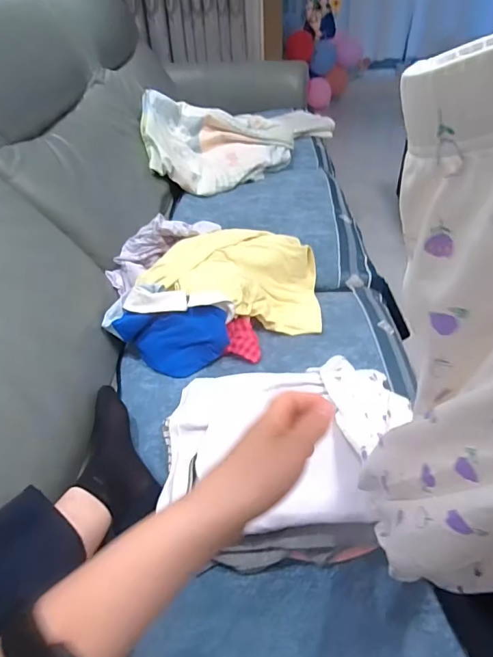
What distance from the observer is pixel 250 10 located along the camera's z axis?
2059 millimetres

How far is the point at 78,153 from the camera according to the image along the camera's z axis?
1.01 meters

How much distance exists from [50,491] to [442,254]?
554 millimetres

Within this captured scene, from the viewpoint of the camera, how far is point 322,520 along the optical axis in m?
0.47

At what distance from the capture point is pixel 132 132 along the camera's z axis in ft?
4.33

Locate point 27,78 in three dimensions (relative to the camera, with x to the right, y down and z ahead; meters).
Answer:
(-0.535, -0.610, 1.049)

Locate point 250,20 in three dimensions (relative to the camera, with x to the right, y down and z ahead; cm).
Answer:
(2.0, -150.8, 208.0)

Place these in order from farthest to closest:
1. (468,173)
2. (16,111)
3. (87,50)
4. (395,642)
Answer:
(87,50) → (16,111) → (395,642) → (468,173)

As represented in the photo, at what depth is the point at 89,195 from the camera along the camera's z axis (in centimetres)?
97.4

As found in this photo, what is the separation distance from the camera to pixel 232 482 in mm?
253

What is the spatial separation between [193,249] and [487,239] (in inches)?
29.10

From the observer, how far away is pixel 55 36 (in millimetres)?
1202

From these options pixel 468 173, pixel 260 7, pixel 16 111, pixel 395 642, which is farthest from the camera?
pixel 260 7

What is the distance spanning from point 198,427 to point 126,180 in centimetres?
77.0

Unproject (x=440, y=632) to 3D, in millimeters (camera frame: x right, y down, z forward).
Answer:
(211, 330, 458)

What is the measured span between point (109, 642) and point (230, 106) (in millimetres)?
2397

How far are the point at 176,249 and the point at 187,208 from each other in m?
0.45

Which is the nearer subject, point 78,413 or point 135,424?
point 78,413

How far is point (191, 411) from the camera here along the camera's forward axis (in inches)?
24.07

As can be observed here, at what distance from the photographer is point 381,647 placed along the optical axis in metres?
0.45

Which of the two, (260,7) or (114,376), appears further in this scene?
(260,7)

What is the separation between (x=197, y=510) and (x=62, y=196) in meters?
0.86

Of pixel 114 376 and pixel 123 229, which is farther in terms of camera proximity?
pixel 123 229
